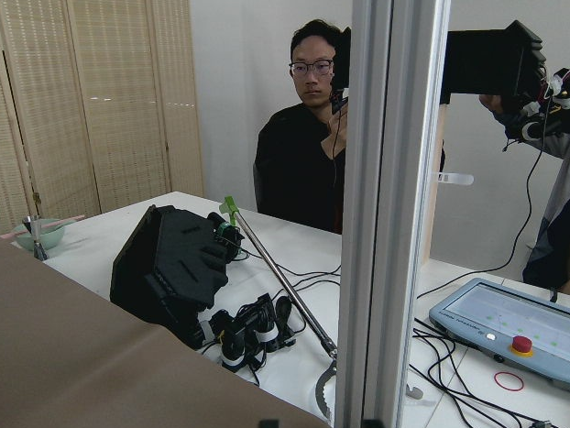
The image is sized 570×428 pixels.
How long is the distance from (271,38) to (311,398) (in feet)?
7.855

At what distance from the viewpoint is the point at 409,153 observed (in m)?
0.307

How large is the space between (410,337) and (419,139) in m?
0.183

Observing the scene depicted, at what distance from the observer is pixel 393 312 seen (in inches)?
14.06

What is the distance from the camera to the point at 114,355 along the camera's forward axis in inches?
24.05

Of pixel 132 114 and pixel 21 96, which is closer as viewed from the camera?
pixel 21 96

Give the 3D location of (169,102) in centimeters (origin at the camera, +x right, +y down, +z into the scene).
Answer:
(-61.9, -59.8, 225.9)

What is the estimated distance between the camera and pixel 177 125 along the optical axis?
7.713 feet

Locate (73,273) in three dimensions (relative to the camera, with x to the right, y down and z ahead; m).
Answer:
(-0.516, 0.146, 1.036)

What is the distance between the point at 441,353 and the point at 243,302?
15.98 inches

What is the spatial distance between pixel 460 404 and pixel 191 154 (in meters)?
2.129

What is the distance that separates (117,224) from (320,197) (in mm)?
652

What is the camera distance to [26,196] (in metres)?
1.608

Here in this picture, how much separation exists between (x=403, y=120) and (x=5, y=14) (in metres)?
1.665

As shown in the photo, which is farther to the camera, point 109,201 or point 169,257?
point 109,201

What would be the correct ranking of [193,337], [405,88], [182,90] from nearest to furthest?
[405,88]
[193,337]
[182,90]

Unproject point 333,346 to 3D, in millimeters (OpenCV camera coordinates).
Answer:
(84, 231, 739)

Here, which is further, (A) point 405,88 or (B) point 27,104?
(B) point 27,104

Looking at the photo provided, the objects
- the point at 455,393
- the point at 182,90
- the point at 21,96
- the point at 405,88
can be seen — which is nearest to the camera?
the point at 405,88

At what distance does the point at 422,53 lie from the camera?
0.931 ft

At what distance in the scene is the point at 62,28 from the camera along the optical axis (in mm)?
1734

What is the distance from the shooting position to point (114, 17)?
6.266 feet

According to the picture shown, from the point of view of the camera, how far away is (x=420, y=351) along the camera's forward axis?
0.771 m
